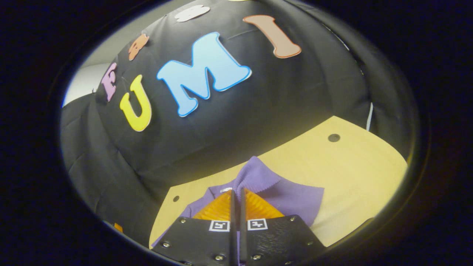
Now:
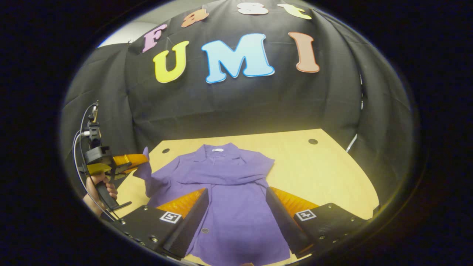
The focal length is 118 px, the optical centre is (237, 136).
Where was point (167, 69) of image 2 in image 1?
[137, 114]
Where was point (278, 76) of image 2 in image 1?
[260, 74]
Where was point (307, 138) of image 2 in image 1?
[325, 136]
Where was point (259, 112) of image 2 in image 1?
[257, 128]
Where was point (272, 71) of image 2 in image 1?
[249, 72]
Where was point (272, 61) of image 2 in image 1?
[241, 59]
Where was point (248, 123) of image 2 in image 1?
[251, 144]
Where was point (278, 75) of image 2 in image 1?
[258, 73]
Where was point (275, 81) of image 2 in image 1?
[258, 83]
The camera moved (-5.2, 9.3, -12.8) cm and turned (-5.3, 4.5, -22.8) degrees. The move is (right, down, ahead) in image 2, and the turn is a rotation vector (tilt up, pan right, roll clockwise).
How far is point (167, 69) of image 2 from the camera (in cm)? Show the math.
Match in image 1: (137, 114)
Lens distortion: too large to triangulate
Depth by eye ≈ 56.0 cm
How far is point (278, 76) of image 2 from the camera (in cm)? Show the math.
Match in image 1: (260, 74)
Lens distortion: too large to triangulate
Depth by eye ≈ 50.3 cm
